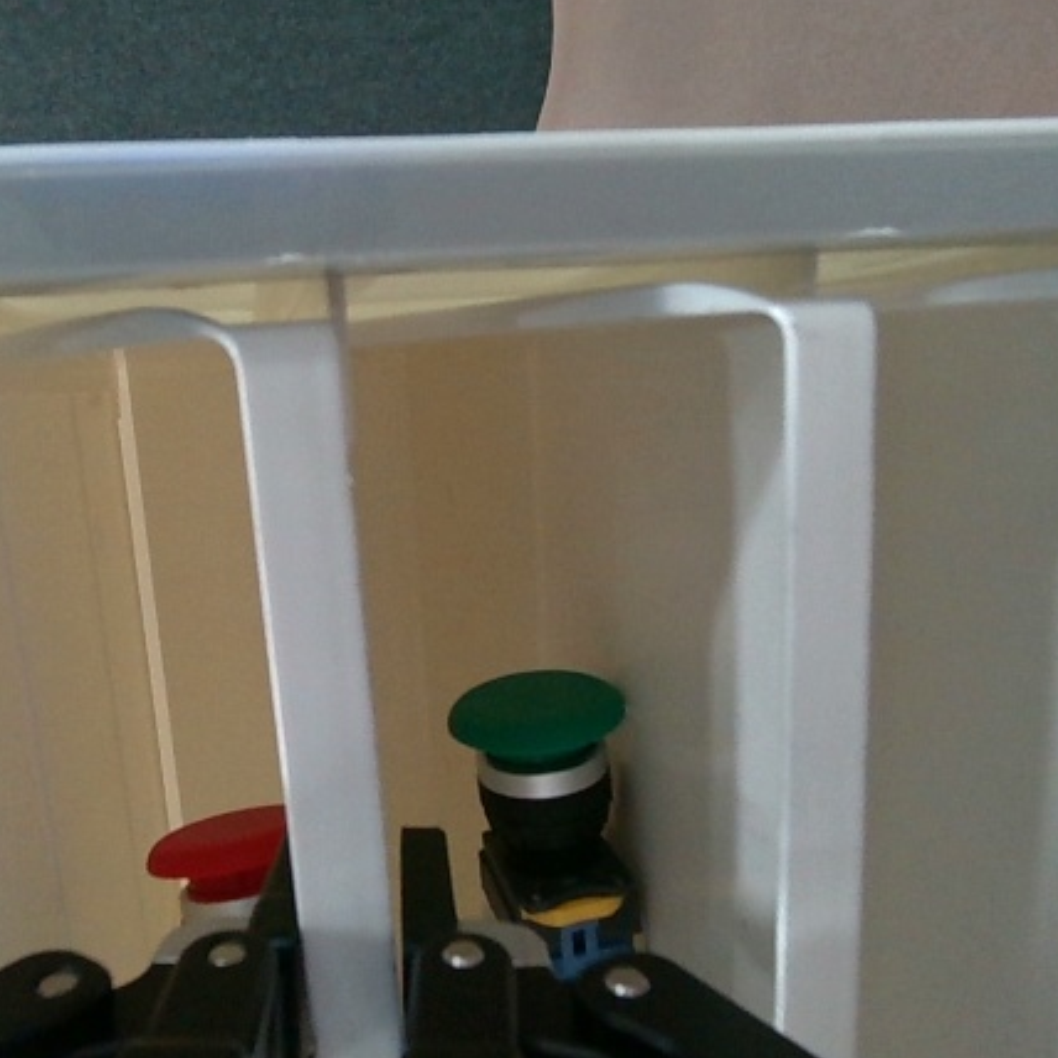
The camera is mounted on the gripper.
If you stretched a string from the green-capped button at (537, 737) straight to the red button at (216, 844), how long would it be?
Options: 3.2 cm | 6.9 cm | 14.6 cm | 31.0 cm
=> 6.9 cm
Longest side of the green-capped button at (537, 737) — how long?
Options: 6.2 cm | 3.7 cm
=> 3.7 cm
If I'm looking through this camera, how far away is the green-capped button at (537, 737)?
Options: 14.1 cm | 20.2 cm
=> 20.2 cm
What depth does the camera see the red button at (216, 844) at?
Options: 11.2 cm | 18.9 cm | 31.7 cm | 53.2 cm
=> 18.9 cm
